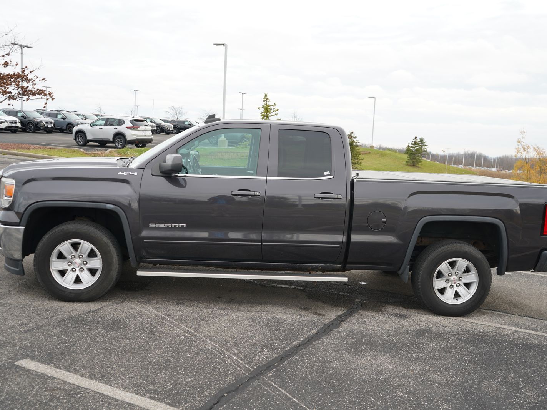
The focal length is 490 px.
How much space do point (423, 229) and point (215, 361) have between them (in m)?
2.75

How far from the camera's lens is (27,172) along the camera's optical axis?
4.93 metres

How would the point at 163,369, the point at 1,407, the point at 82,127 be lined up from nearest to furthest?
the point at 1,407, the point at 163,369, the point at 82,127

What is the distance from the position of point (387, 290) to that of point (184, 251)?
2.66 meters

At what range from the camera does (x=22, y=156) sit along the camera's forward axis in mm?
18738

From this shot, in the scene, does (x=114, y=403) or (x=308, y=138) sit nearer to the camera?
(x=114, y=403)

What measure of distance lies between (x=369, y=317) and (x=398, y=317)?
0.99 feet

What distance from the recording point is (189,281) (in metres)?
6.02

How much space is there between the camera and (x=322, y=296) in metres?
5.71

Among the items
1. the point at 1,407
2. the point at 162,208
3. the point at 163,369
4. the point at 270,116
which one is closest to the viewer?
the point at 1,407

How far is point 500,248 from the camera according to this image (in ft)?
17.0

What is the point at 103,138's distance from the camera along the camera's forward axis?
86.1 feet

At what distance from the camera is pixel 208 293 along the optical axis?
556 centimetres

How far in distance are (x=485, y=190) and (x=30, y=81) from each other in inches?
944

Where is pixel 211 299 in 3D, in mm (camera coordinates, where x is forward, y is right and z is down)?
(5368, -677, 1030)

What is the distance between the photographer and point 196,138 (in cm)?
510

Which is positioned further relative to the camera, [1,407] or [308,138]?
[308,138]

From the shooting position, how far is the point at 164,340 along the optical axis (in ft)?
13.6

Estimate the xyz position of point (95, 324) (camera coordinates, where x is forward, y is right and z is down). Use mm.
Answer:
(4407, -1601, 1077)

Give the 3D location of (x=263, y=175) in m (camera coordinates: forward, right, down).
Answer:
(5.02, -0.10, -0.31)

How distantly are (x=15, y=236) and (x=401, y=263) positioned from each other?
393 centimetres

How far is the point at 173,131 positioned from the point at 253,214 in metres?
46.6
